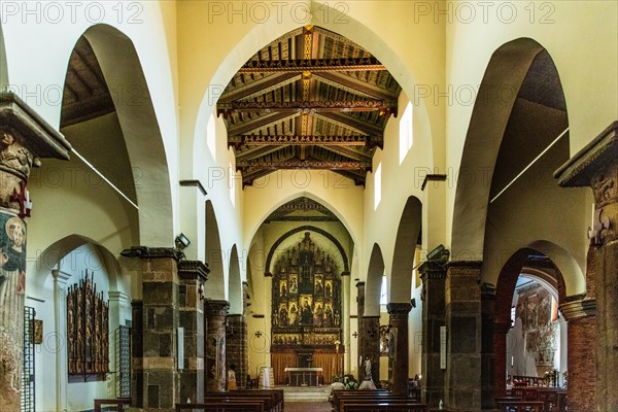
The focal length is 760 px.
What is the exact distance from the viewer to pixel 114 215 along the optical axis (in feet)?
46.8

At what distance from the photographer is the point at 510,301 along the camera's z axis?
15898 mm

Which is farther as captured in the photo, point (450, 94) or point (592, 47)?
point (450, 94)

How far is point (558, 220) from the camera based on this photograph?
1383cm

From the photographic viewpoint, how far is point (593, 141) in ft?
18.0

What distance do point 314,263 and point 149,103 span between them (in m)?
25.6

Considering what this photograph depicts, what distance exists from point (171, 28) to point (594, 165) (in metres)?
8.78

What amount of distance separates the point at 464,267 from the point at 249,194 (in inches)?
640

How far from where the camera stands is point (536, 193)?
543 inches

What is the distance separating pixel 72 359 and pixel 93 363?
1177 mm

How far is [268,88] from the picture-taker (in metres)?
19.1

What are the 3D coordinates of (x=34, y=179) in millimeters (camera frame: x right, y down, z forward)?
(-5178, -495, 14344)

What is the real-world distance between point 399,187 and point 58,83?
40.7ft

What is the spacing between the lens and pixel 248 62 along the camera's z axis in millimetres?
16891

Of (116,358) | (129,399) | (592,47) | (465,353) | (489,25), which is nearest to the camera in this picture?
(592,47)

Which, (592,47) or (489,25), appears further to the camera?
(489,25)

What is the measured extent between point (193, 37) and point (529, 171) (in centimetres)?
642

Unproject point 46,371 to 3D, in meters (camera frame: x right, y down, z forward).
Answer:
(-5.75, 3.62, 16.67)

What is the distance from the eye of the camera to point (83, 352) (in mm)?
18453

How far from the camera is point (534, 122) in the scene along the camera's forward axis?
42.5ft

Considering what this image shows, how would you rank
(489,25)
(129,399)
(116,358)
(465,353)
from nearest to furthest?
(489,25)
(465,353)
(129,399)
(116,358)

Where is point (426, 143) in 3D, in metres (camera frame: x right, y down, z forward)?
(2.10, -1.11, 13.52)

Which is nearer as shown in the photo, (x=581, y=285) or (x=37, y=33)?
(x=37, y=33)
